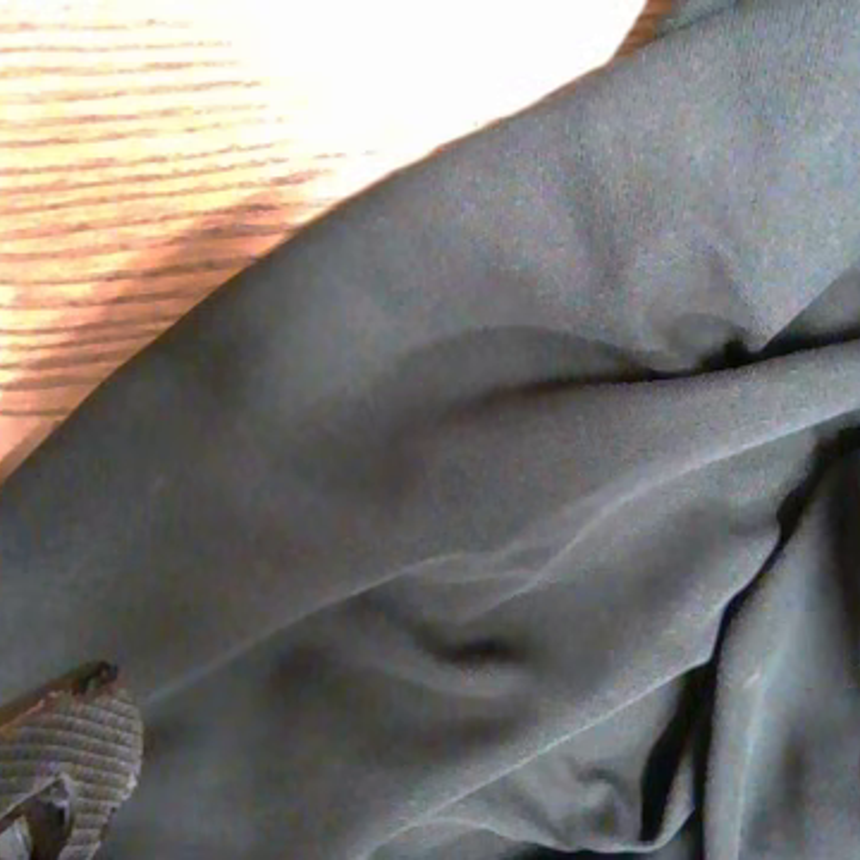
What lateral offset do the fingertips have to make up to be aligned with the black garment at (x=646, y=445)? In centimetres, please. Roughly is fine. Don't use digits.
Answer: three centimetres right
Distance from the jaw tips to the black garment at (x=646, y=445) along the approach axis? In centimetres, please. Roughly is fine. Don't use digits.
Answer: nine centimetres
